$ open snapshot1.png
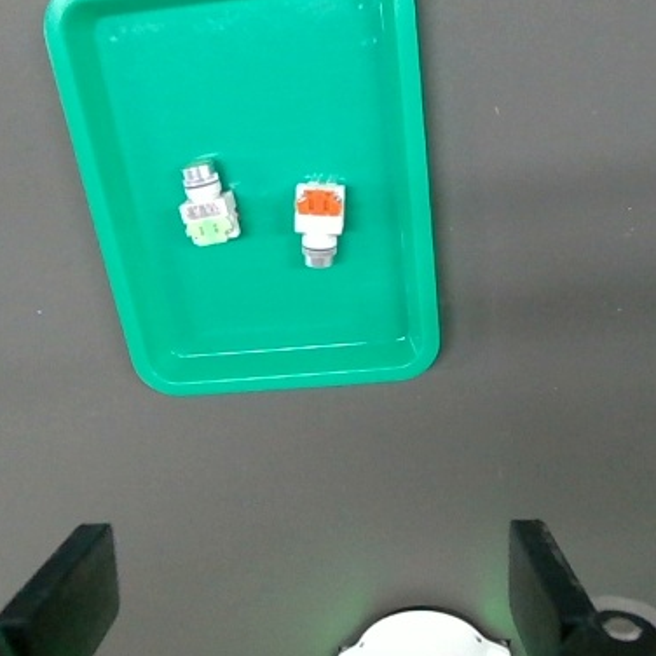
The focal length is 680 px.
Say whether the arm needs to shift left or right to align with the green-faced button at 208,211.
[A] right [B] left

[B] left

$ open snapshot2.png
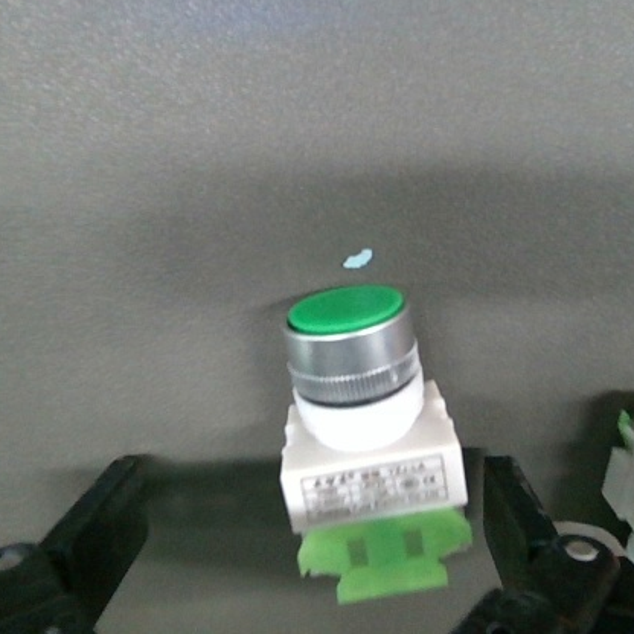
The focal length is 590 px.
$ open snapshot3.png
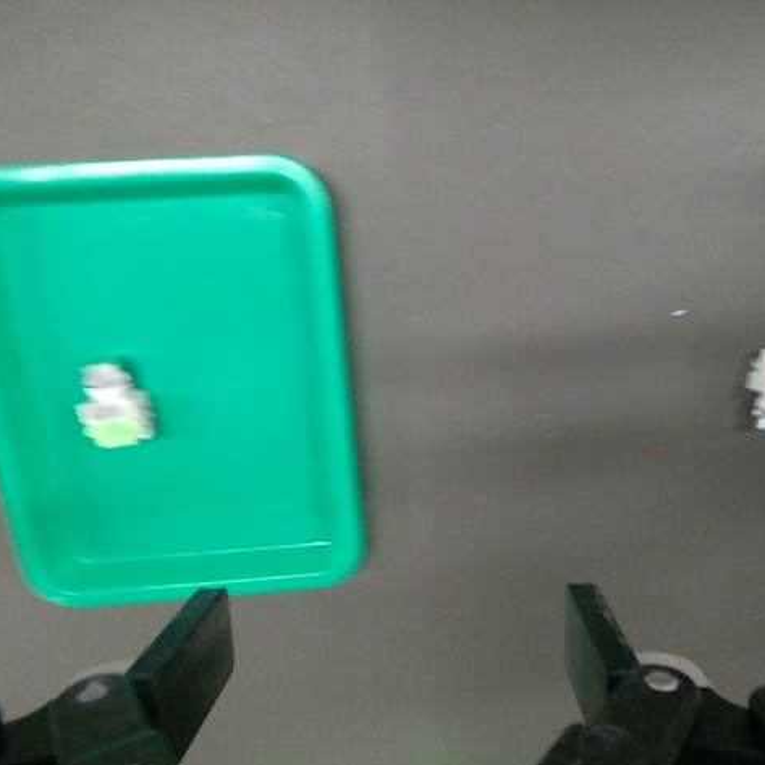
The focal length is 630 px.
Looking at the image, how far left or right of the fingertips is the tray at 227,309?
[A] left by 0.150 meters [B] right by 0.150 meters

[A] left by 0.150 meters

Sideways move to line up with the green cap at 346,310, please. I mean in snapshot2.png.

right by 0.009 meters

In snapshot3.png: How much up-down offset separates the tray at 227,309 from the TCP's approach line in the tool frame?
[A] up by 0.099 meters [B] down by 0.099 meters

[A] up by 0.099 meters

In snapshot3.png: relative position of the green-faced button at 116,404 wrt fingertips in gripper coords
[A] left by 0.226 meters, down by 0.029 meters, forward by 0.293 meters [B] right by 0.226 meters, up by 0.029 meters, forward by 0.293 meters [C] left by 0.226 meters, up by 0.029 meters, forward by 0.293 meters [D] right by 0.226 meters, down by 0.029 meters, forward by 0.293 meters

[C] left by 0.226 meters, up by 0.029 meters, forward by 0.293 meters

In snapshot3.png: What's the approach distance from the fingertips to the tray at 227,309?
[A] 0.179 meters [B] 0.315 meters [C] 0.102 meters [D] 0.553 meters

[B] 0.315 meters

